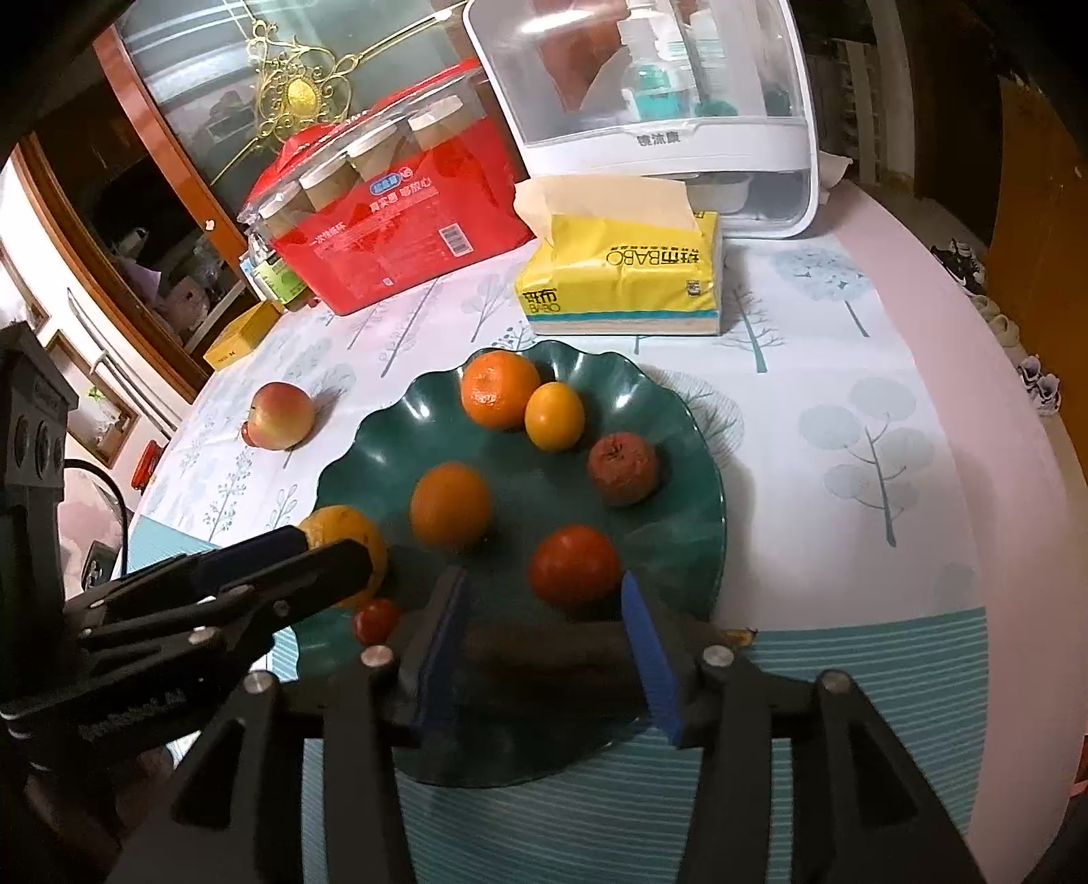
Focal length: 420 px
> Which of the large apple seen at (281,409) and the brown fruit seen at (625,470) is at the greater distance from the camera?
The more distant is the large apple.
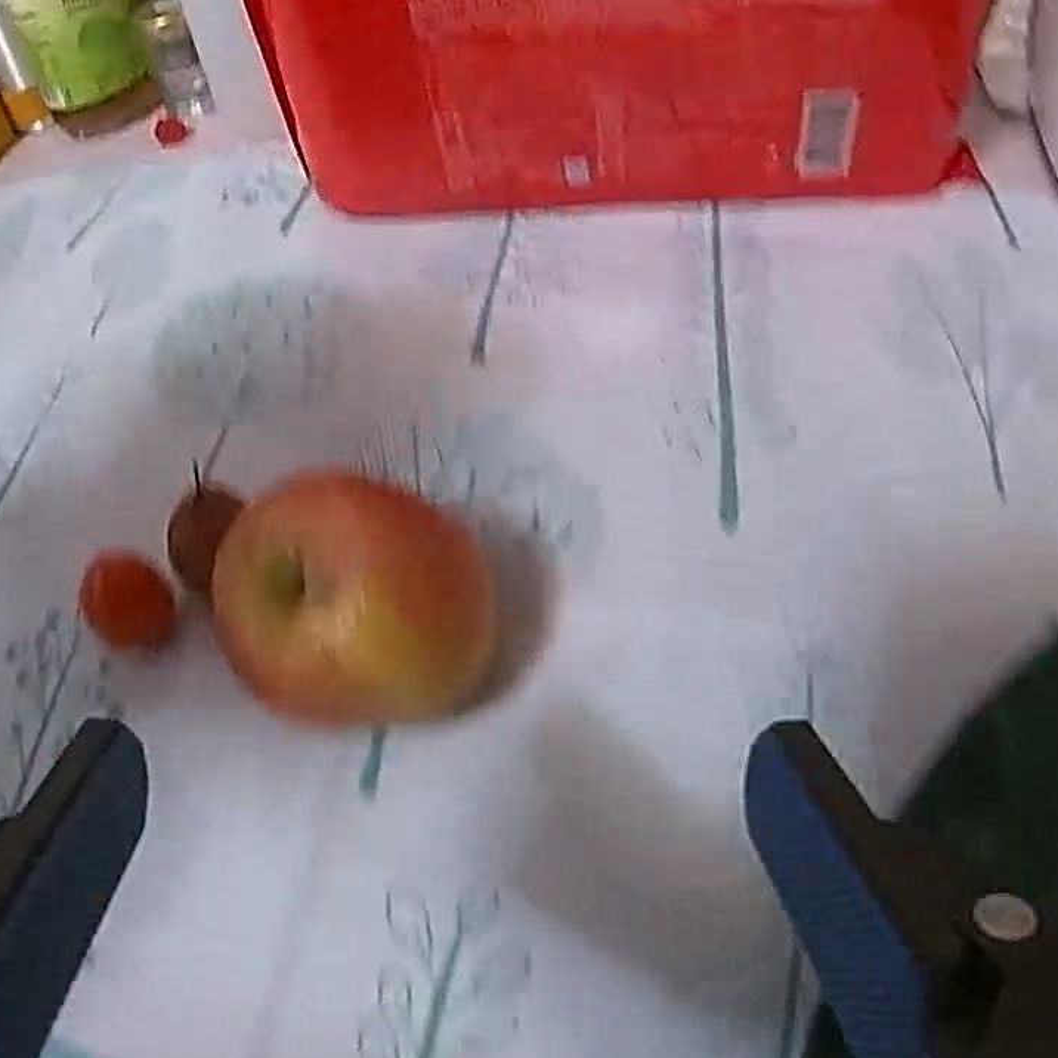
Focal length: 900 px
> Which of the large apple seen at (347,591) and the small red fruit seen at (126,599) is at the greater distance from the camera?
The more distant is the small red fruit.
